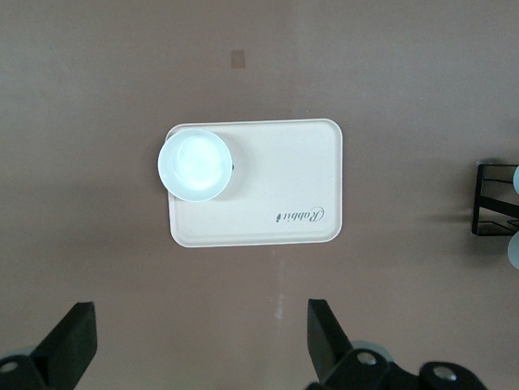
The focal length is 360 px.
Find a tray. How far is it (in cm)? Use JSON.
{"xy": [298, 182], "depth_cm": 63.4}
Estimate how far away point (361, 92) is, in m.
0.61
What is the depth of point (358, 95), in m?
0.61
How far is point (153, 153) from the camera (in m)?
0.63
